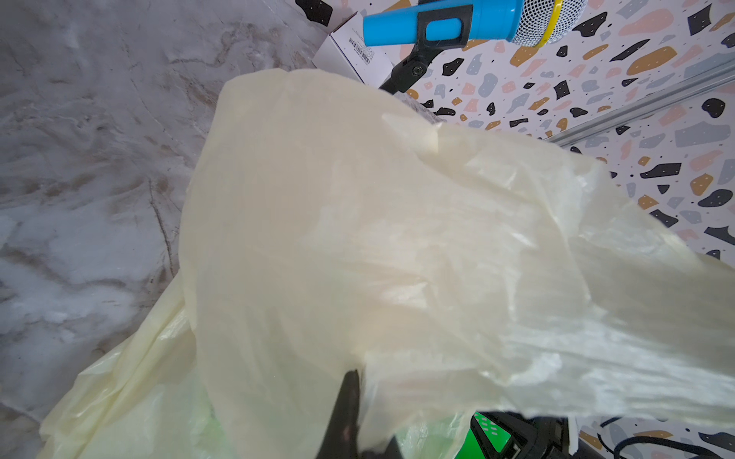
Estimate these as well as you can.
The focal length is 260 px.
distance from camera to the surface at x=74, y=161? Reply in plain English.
It's roughly 208mm from the lens.
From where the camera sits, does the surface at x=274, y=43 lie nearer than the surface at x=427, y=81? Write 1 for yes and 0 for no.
1
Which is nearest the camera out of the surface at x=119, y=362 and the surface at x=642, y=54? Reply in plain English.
Closer: the surface at x=119, y=362
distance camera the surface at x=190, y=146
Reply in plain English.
The camera is 263mm from the surface at x=190, y=146.
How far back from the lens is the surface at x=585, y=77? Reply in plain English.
About 532mm.
